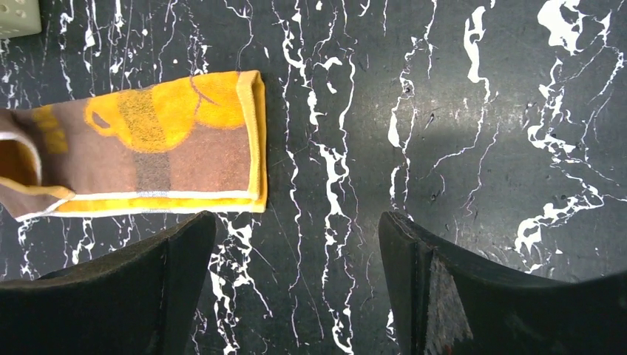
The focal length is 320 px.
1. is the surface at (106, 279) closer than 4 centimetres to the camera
no
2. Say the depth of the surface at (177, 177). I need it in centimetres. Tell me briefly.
Close to 32.7 centimetres.
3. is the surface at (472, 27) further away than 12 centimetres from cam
yes
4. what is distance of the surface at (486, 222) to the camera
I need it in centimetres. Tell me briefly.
Roughly 24.4 centimetres.
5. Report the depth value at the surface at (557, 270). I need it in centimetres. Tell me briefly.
I'd say 23.2 centimetres.
